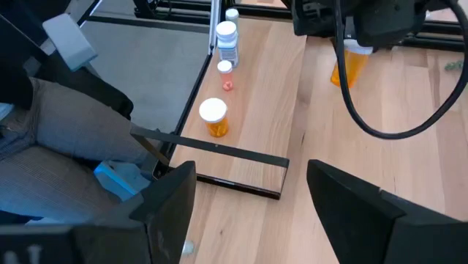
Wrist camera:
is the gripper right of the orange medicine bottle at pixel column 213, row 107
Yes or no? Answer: yes
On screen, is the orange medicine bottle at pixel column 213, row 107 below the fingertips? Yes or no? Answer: No.
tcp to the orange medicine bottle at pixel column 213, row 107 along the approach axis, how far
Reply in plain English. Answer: The approach-axis offset between the TCP and the orange medicine bottle at pixel column 213, row 107 is 27.7 cm.
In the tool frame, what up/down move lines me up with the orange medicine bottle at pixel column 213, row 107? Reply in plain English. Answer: The up/down move of the end effector in its own frame that lines it up with the orange medicine bottle at pixel column 213, row 107 is 4.8 cm down.
